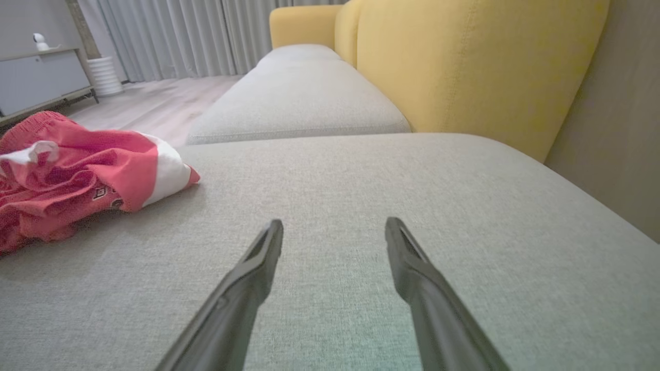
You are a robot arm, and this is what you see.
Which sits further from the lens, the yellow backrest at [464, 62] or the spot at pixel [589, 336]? As for the spot at pixel [589, 336] and the yellow backrest at [464, 62], the farther away is the yellow backrest at [464, 62].
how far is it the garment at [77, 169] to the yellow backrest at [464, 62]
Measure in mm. As the crow flies, the garment at [77, 169] to the yellow backrest at [464, 62] is 596 mm.
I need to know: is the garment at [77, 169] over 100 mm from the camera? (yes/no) Yes.
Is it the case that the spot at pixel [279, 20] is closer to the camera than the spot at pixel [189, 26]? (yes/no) Yes.
